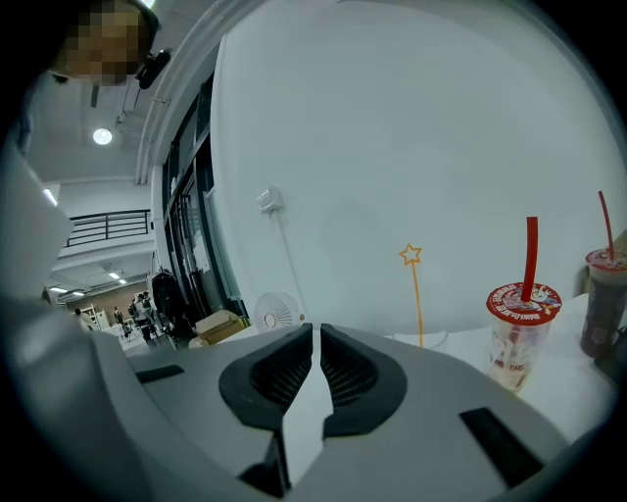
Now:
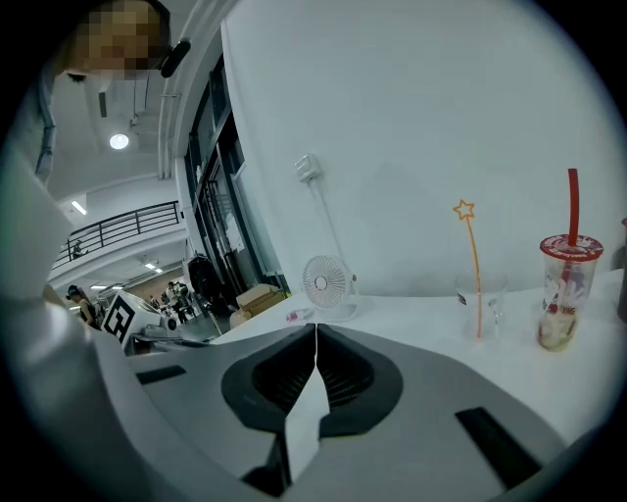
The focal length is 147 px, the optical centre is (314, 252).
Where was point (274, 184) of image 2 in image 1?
[239, 211]
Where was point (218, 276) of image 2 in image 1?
[183, 295]
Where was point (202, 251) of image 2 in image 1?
[168, 267]
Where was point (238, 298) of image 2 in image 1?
[198, 324]
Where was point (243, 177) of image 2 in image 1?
[215, 197]
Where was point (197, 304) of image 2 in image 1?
[159, 323]
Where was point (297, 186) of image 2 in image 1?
[259, 216]
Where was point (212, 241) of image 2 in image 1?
[178, 258]
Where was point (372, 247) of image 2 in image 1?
[327, 282]
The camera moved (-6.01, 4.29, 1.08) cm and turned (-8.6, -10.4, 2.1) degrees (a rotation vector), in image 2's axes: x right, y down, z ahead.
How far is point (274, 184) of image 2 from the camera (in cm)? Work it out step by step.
Match in image 1: (239, 211)
Lens distortion: too large to triangulate
Estimated depth ≈ 67.4 cm
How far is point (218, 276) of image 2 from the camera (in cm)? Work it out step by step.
Match in image 1: (183, 295)
Lens distortion: too large to triangulate
Estimated depth ≈ 304.5 cm
